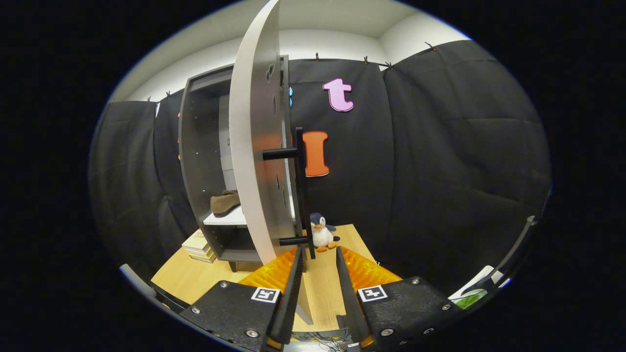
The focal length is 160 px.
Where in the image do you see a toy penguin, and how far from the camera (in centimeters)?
[322, 232], 76.6 centimeters

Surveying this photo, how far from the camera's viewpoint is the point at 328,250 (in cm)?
74.7

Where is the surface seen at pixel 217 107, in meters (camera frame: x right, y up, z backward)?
(-0.488, 0.419, -0.591)

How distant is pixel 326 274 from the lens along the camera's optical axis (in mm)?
572

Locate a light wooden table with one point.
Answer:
[195, 278]

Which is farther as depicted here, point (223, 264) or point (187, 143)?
point (223, 264)

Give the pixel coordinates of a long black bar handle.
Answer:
(302, 195)

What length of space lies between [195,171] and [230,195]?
0.170 metres

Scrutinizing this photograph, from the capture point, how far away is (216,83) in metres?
0.371

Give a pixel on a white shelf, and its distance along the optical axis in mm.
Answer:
(227, 218), 484 mm

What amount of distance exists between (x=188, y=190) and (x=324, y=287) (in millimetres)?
631

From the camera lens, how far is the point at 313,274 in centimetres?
57.4

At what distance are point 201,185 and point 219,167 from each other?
188mm

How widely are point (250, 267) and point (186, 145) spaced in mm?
616

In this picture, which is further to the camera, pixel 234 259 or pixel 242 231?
pixel 242 231

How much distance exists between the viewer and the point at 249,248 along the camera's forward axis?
1.889ft

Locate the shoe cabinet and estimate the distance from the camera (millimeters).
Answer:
(198, 161), 470 millimeters

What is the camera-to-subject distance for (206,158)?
0.531 metres

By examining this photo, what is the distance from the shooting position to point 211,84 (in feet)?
1.157

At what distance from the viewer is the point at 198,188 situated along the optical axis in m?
0.458

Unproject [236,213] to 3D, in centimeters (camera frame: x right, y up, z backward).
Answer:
(-29.9, -13.1, -52.8)
